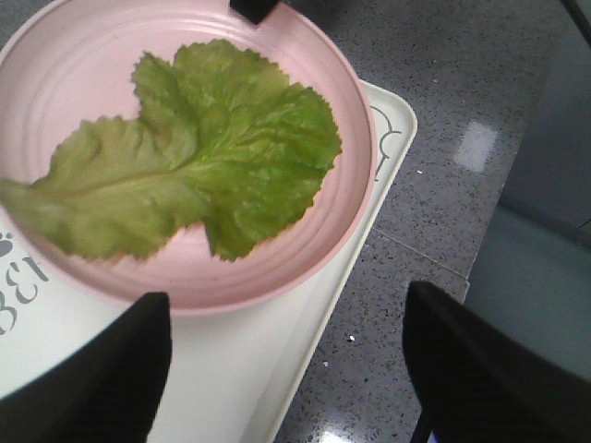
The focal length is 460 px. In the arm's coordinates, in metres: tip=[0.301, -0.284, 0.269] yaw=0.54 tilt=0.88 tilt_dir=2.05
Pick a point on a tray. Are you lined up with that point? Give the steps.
Tray: pixel (238, 365)
Spot straight below the gripper: (254, 393)
Offset right in the image: about -0.011 m
Offset up in the image: about 0.017 m
Image right, in the arm's axes = (cos(yaw), sin(yaw)) = (cos(0.54), sin(0.54)) = (0.858, 0.514)
Image up, in the arm's axes = (-sin(yaw), cos(yaw)) = (-0.514, 0.858)
Move = offset right * image right + offset up * image up = -0.011 * (0.858, 0.514) + 0.017 * (-0.514, 0.858) = (-0.018, 0.009) m
Target = tip + move = (0.301, -0.284) + (-0.018, 0.009) = (0.283, -0.275) m
Length of the move = sqrt((-0.018)^2 + 0.009^2) = 0.02012 m
Lined up (within 0.02 m)? 0.02012 >= 0.02, so no
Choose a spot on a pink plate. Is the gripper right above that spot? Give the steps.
Pink plate: pixel (66, 65)
Spot straight below the gripper: (254, 393)
Offset right in the image: about -0.121 m
Offset up in the image: about 0.172 m
Image right, in the arm's axes = (cos(yaw), sin(yaw)) = (cos(0.54), sin(0.54)) = (0.858, 0.514)
Image up, in the arm's axes = (-sin(yaw), cos(yaw)) = (-0.514, 0.858)
Move = offset right * image right + offset up * image up = -0.121 * (0.858, 0.514) + 0.172 * (-0.514, 0.858) = (-0.192, 0.085) m
Target = tip + move = (0.301, -0.284) + (-0.192, 0.085) = (0.109, -0.199) m
Length of the move = sqrt((-0.192)^2 + 0.085^2) = 0.210 m
Lined up (within 0.02 m)? 0.210 >= 0.02, so no
